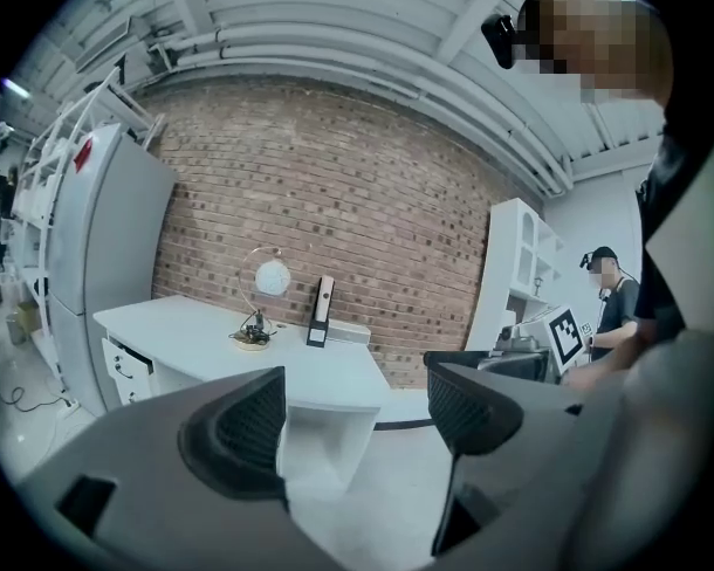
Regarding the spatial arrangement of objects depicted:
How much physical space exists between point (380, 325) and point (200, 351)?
935mm

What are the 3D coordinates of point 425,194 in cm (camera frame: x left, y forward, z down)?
(-46.8, 108.1, -61.7)

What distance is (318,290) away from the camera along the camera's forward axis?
918mm

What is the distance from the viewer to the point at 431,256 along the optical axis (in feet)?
3.705

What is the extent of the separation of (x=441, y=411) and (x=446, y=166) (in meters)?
1.538

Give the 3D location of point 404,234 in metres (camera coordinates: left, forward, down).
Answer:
(-0.301, 1.076, -0.323)

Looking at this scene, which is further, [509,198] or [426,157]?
[509,198]

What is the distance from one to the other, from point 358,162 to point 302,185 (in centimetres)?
38.4

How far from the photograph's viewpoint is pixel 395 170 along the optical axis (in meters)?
1.024

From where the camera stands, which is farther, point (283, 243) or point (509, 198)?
point (509, 198)

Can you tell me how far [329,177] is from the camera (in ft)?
3.118

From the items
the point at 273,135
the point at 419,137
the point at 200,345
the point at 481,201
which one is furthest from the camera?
the point at 481,201

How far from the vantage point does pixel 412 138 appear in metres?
1.026

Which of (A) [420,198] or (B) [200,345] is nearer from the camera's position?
(B) [200,345]

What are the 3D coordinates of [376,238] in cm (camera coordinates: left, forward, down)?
(-11.7, 104.3, -28.7)

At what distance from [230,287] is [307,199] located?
2.245 feet

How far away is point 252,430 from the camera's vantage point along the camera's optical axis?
5.4 centimetres

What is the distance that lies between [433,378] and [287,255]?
998 millimetres

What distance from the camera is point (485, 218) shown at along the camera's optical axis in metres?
1.203

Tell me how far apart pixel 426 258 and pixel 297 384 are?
1.028m

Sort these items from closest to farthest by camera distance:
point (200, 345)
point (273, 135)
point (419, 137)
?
point (200, 345), point (273, 135), point (419, 137)

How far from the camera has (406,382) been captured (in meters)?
1.190

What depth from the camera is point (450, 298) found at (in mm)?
1192
